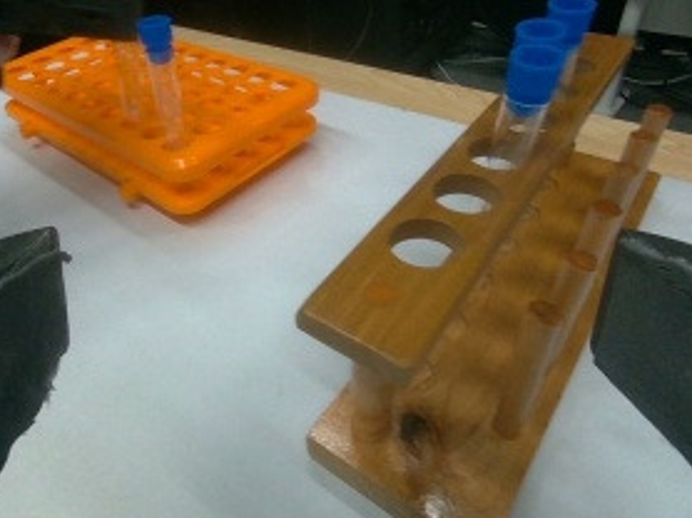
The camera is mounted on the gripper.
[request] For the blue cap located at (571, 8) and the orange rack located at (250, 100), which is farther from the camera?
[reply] the orange rack
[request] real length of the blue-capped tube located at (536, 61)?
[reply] 42 millimeters
